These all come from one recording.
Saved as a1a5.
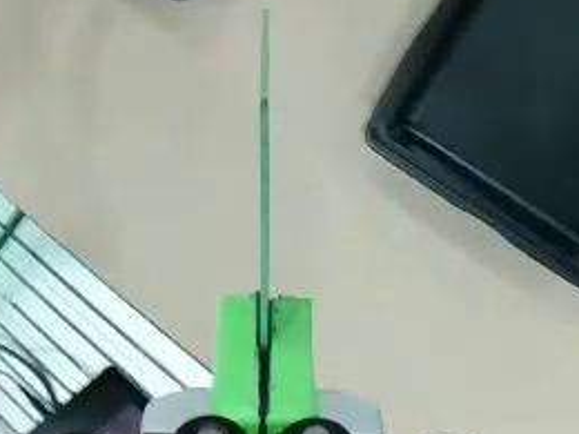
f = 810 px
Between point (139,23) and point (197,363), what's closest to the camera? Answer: point (139,23)
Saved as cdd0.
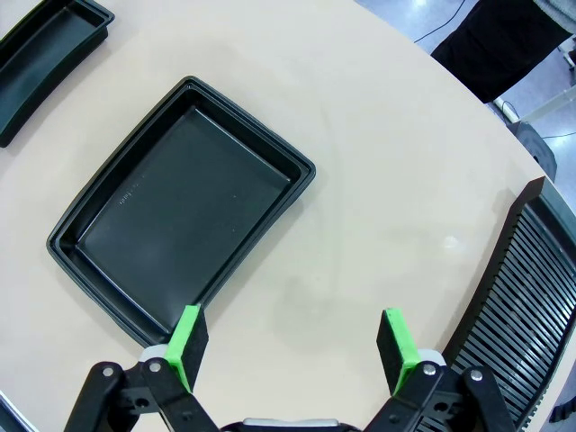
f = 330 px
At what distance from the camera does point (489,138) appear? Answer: ~32.9 cm
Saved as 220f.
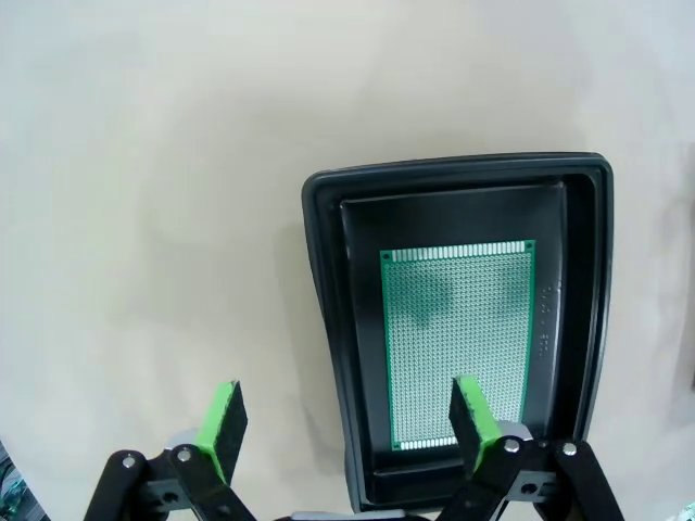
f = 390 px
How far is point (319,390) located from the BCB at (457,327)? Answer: ~8.0 cm
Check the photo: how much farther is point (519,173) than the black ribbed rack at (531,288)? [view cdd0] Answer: ~4.8 cm
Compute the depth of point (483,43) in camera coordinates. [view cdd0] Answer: ~69.9 cm
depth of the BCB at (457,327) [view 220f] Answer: ~19.2 cm
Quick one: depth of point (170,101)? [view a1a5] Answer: ~47.5 cm
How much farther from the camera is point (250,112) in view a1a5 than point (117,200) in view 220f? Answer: 27.5 cm
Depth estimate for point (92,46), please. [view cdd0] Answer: ~25.9 cm
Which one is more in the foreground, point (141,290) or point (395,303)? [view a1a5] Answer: point (395,303)
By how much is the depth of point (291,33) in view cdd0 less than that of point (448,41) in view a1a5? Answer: 8.7 cm
